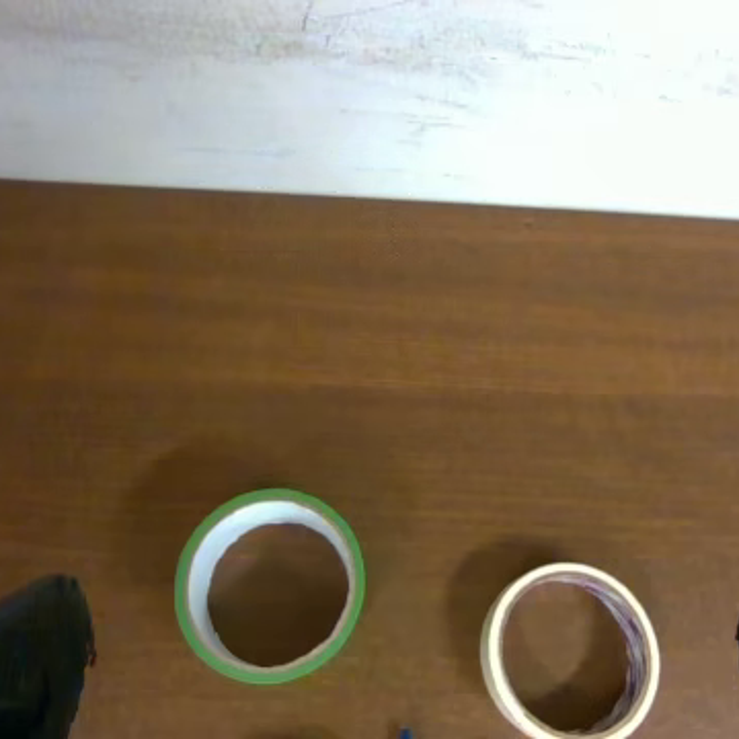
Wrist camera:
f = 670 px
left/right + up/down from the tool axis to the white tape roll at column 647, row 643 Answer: Needs 11.8 centimeters right and 20.8 centimeters down to point at the white tape roll at column 647, row 643.
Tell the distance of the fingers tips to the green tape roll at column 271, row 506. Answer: About 25.3 centimeters straight-line.
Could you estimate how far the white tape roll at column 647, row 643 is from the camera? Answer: I'd say 34.7 centimeters.
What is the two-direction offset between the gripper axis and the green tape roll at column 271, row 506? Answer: To line the gripper up with the green tape roll at column 271, row 506 in its own frame, it should move 7.5 centimeters left and 13.5 centimeters down.
